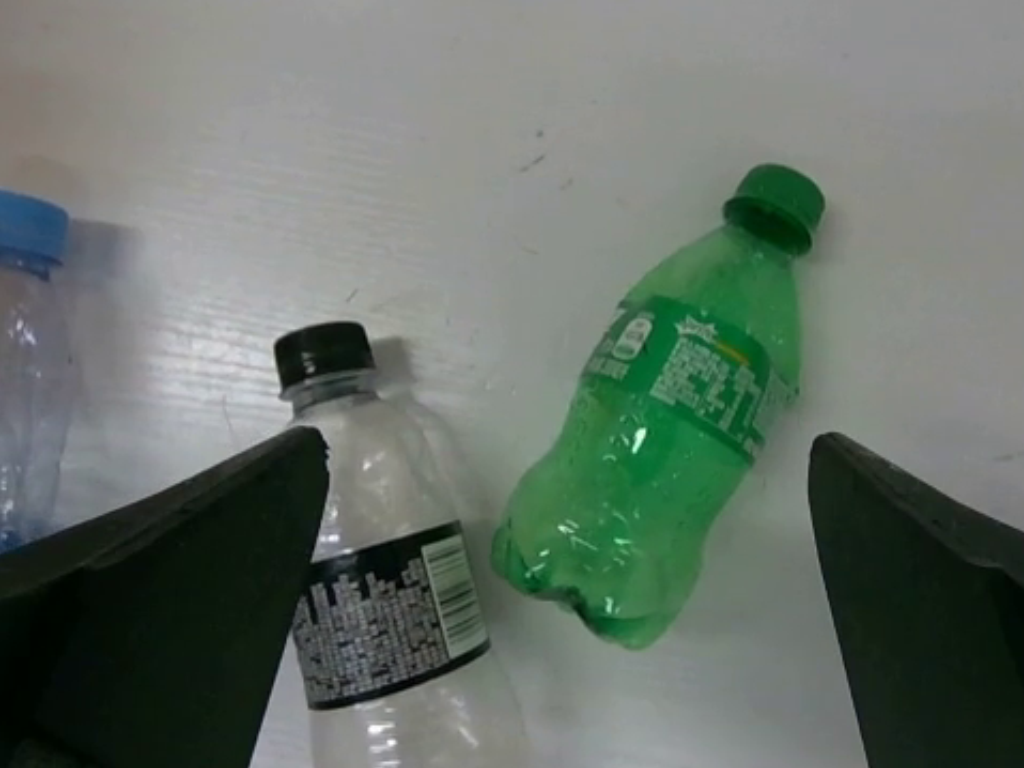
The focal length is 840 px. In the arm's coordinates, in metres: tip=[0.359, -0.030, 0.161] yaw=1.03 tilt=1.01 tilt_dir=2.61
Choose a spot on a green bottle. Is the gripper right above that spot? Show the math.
Green bottle: at (674, 416)
Spot straight below the gripper: (581, 453)
Error right in the image ~ 0.026 m
Error up in the image ~ 0.011 m
Image right, in the arm's axes = (cos(yaw), sin(yaw)) = (cos(1.03), sin(1.03)) = (0.515, 0.857)
Image up, in the arm's axes = (-sin(yaw), cos(yaw)) = (-0.857, 0.515)
Move = error right * image right + error up * image up = 0.026 * (0.515, 0.857) + 0.011 * (-0.857, 0.515) = (0.004, 0.028) m
Target = tip + move = (0.359, -0.030) + (0.004, 0.028) = (0.363, -0.002) m
Length of the move = sqrt(0.004**2 + 0.028**2) = 0.028 m
Lined up (within 0.02 m)? 0.028 >= 0.02, so no
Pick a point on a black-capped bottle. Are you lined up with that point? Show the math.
Black-capped bottle: at (390, 630)
Spot straight below the gripper: (581, 453)
Error right in the image ~ -0.053 m
Error up in the image ~ -0.049 m
Image right, in the arm's axes = (cos(yaw), sin(yaw)) = (cos(1.03), sin(1.03)) = (0.515, 0.857)
Image up, in the arm's axes = (-sin(yaw), cos(yaw)) = (-0.857, 0.515)
Move = error right * image right + error up * image up = -0.053 * (0.515, 0.857) + (-0.049) * (-0.857, 0.515) = (0.015, -0.071) m
Target = tip + move = (0.359, -0.030) + (0.015, -0.071) = (0.374, -0.101) m
Length of the move = sqrt(0.015**2 + (-0.071)**2) = 0.073 m
Lined up (within 0.02 m)? 0.073 >= 0.02, so no
